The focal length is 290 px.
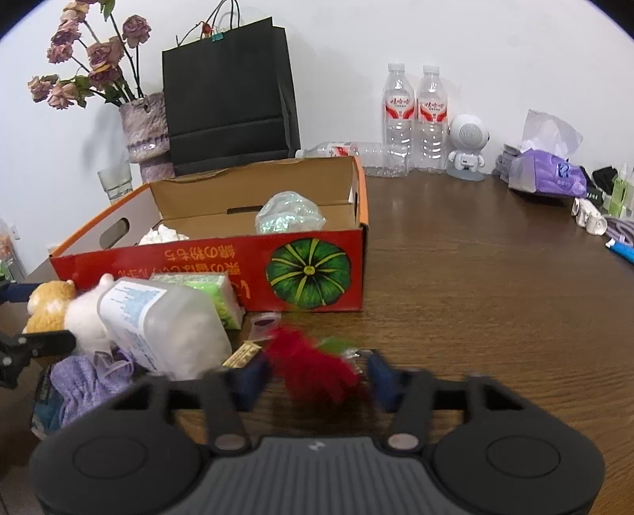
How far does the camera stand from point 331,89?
1.706 feet

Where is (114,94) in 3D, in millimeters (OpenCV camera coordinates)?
(-461, -433, 439)

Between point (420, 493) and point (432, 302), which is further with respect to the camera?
point (432, 302)

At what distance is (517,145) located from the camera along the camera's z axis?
0.50 metres

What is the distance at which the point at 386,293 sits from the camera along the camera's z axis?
0.25 meters

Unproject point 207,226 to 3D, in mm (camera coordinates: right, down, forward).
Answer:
(-161, -86, 400)

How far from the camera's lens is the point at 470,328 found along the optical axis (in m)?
0.20

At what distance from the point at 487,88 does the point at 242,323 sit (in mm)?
654

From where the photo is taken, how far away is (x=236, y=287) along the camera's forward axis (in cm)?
22.2

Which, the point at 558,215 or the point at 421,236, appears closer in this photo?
the point at 421,236

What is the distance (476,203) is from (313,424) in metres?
0.42

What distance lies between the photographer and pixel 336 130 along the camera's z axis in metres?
0.57

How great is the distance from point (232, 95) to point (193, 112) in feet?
0.30

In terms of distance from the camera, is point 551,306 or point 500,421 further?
point 551,306

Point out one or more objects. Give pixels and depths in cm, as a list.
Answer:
- brown wooden counter (495, 297): 22.8 cm
- blurred red fuzzy flower (312, 364): 13.0 cm

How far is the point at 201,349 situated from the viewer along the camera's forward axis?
0.16 m

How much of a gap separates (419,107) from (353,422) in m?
0.56

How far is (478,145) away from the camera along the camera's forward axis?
0.47m
